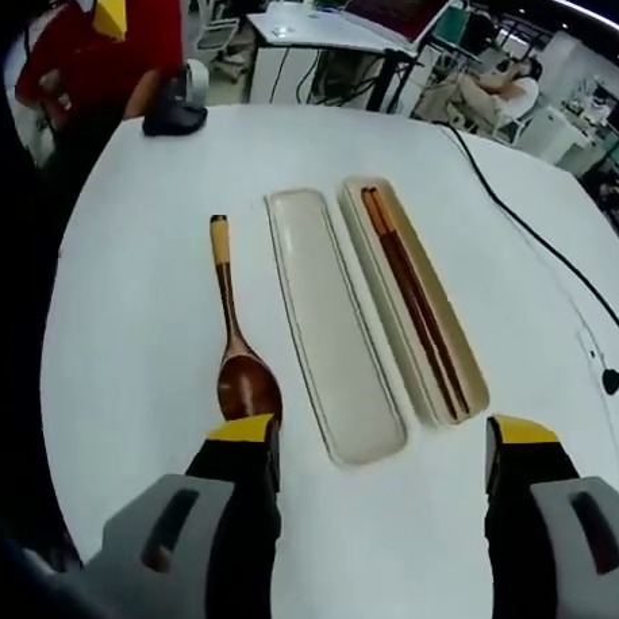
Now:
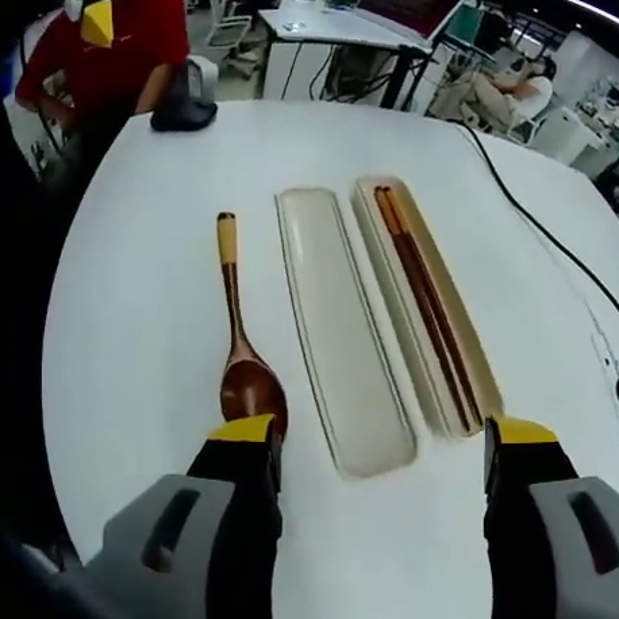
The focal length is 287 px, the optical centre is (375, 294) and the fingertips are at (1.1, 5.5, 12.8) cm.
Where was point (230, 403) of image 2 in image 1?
[227, 396]
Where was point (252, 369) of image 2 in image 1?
[247, 364]
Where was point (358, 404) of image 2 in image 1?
[350, 396]
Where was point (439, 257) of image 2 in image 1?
[425, 256]
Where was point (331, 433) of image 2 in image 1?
[324, 423]
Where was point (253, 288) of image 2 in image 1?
[246, 287]
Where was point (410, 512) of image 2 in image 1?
[403, 499]
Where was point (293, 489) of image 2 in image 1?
[289, 479]
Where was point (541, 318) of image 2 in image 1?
[525, 313]
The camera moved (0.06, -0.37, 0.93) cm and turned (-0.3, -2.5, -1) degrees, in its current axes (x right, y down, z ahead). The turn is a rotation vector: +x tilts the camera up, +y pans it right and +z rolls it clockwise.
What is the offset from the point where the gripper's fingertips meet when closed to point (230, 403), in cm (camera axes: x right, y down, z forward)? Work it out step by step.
In image 1: (227, 396)
Lens distortion: too large to triangulate
Depth by eye ≈ 13.9 cm
Right of the camera ≈ -8.2 cm
Down from the camera ≈ 6.2 cm
Offset = (right, down, depth) - fingertips = (-8.2, 6.2, 13.9) - (1.1, 5.5, 12.8) = (-9.3, 0.7, 1.1) cm
Between the fingers? no
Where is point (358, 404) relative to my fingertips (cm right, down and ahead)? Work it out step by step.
In image 1: (350, 396)
Lens distortion: too large to triangulate
Depth by eye ≈ 17.6 cm
Right of the camera ≈ -1.1 cm
Down from the camera ≈ 7.2 cm
Offset = (right, down, depth) - fingertips = (-1.1, 7.2, 17.6) - (1.1, 5.5, 12.8) = (-2.2, 1.7, 4.8) cm
Between the fingers? no
